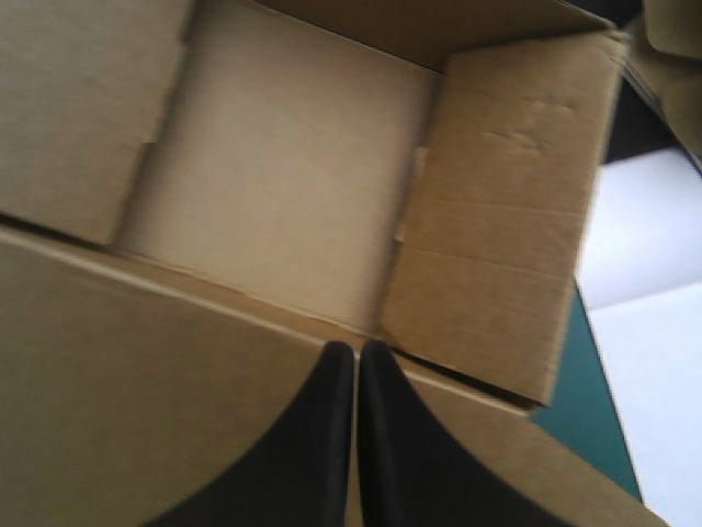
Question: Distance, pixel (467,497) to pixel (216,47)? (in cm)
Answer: 32.7

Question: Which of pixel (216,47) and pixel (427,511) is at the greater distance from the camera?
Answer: pixel (216,47)

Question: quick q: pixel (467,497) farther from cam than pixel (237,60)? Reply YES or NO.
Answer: NO

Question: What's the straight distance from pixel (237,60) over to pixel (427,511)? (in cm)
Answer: 32.2

